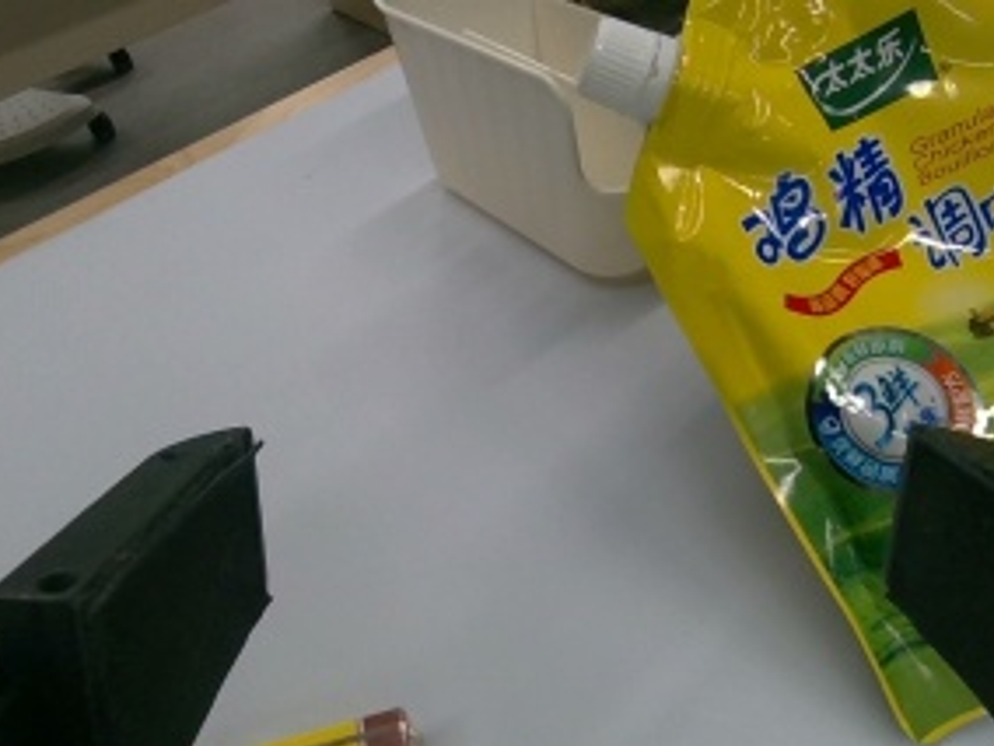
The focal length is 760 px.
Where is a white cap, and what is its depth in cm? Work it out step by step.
Pixel: (635, 54)
Edges: (591, 54), (667, 83)
Apparent size = √((667 - 591)² + (83 - 54)²) = 81 px
Actual size ≈ 2.0 cm
Distance from the camera = focal length × actual size / apparent size = 760 × 2.0 / 81 = 18.8 cm
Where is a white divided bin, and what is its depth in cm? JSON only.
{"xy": [533, 148], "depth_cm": 27.9}
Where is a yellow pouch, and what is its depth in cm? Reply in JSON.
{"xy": [932, 218], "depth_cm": 19.3}
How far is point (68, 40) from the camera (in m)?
1.193
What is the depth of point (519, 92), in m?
0.262
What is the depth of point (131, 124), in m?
1.694
